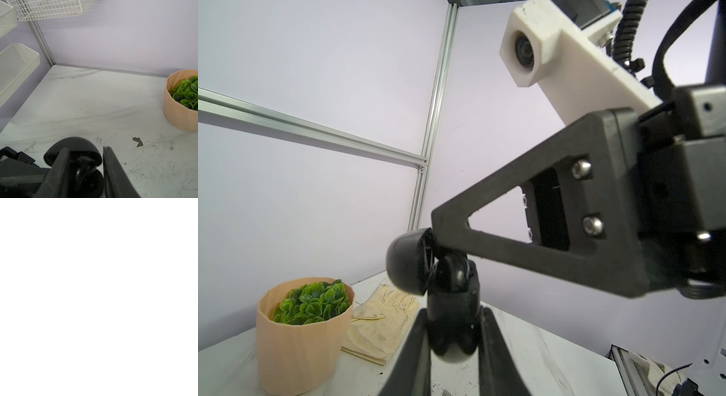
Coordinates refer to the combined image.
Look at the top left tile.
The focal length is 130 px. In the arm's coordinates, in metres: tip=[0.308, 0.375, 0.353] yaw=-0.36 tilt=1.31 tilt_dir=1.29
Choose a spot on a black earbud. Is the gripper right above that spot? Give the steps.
Black earbud: pixel (83, 169)
Spot straight below the gripper: (85, 156)
Gap right in the picture: about -0.002 m
Gap up in the picture: about -0.007 m
Picture right, in the arm's axes = (cos(yaw), sin(yaw)) = (cos(-0.36), sin(-0.36)) = (0.936, -0.352)
Picture up, in the arm's axes = (-sin(yaw), cos(yaw)) = (0.352, 0.936)
Move = gap right * picture right + gap up * picture up = -0.002 * (0.936, -0.352) + (-0.007) * (0.352, 0.936) = (-0.004, -0.006) m
Target = tip + move = (0.308, 0.375) + (-0.004, -0.006) = (0.304, 0.369) m
Length of the move = sqrt((-0.004)^2 + (-0.006)^2) = 0.007 m
Lined up (within 0.02 m)? 0.007 < 0.02, so yes
